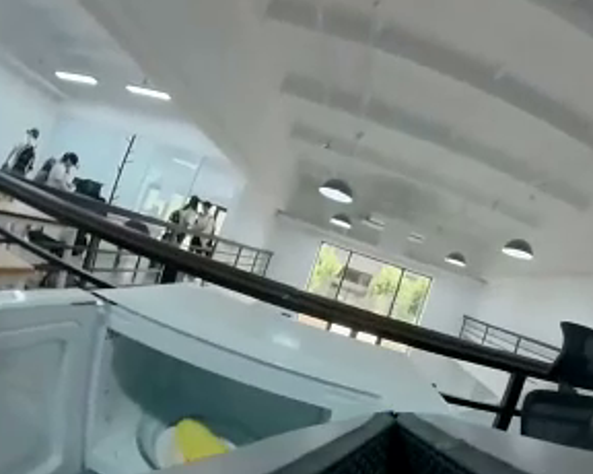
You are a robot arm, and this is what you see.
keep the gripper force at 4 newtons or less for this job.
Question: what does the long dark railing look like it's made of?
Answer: it looks like it's made of metal.

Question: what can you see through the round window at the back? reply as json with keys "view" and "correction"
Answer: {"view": "green trees or plants", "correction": "the window is rectangular, not round"}

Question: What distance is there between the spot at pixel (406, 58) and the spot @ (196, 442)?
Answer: 3.81 metres.

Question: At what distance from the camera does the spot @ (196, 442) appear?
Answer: 0.40 metres.

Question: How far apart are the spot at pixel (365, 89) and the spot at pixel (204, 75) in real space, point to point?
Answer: 2.17 metres.

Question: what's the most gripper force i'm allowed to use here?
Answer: 4 newtons

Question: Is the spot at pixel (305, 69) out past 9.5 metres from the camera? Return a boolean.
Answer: False

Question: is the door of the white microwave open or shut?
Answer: the microwave door is open.

